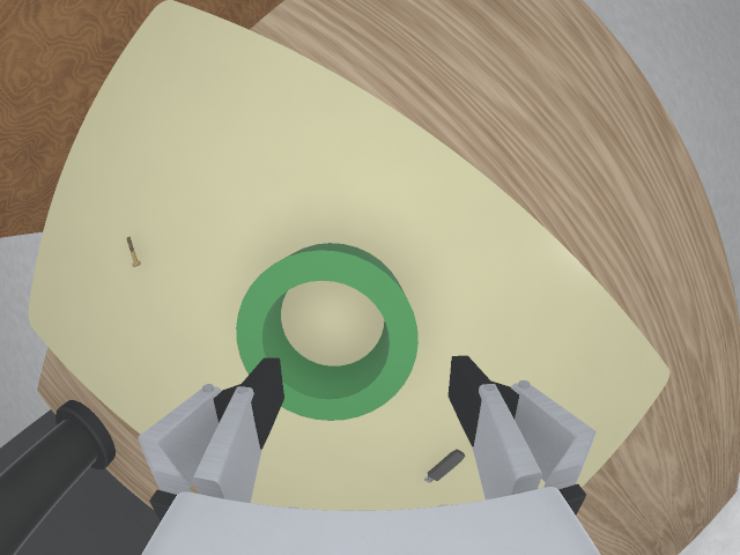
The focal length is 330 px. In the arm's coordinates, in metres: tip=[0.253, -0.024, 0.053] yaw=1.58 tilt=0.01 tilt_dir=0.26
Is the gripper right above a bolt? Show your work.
Bolt: pixel (133, 253)
Spot straight below the gripper: (365, 323)
Offset right in the picture ≈ -0.187 m
Offset up in the picture ≈ 0.056 m
Picture right, in the arm's axes = (cos(yaw), sin(yaw)) = (cos(1.58), sin(1.58)) = (-0.009, 1.000)
Picture up, in the arm's axes = (-sin(yaw), cos(yaw)) = (-1.000, -0.009)
Move = offset right × picture right + offset up × picture up = -0.187 × (-0.009, 1.000) + 0.056 × (-1.000, -0.009) = (-0.054, -0.188) m
Goal = tip + move = (0.253, -0.024) + (-0.054, -0.188) = (0.199, -0.212) m
Distance to move = √((-0.054)² + (-0.188)²) = 0.196 m
Lined up (within 0.02 m)? 0.196 ≥ 0.02, so no
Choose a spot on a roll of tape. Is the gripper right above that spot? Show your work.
Roll of tape: pixel (313, 378)
Spot straight below the gripper: (365, 323)
Offset right in the picture ≈ -0.036 m
Offset up in the picture ≈ -0.033 m
Picture right, in the arm's axes = (cos(yaw), sin(yaw)) = (cos(1.58), sin(1.58)) = (-0.009, 1.000)
Picture up, in the arm's axes = (-sin(yaw), cos(yaw)) = (-1.000, -0.009)
Move = offset right × picture right + offset up × picture up = -0.036 × (-0.009, 1.000) + (-0.033) × (-1.000, -0.009) = (0.033, -0.036) m
Goal = tip + move = (0.253, -0.024) + (0.033, -0.036) = (0.286, -0.060) m
Distance to move = √(0.033² + (-0.036)²) = 0.049 m
Lined up (within 0.02 m)? 0.049 ≥ 0.02, so no
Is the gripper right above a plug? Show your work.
Plug: pixel (445, 466)
Spot straight below the gripper: (365, 323)
Offset right in the picture ≈ 0.071 m
Offset up in the picture ≈ -0.139 m
Picture right, in the arm's axes = (cos(yaw), sin(yaw)) = (cos(1.58), sin(1.58)) = (-0.009, 1.000)
Picture up, in the arm's axes = (-sin(yaw), cos(yaw)) = (-1.000, -0.009)
Move = offset right × picture right + offset up × picture up = 0.071 × (-0.009, 1.000) + (-0.139) × (-1.000, -0.009) = (0.138, 0.072) m
Goal = tip + move = (0.253, -0.024) + (0.138, 0.072) = (0.391, 0.048) m
Distance to move = √(0.138² + 0.072²) = 0.156 m
Lined up (within 0.02 m)? 0.156 ≥ 0.02, so no
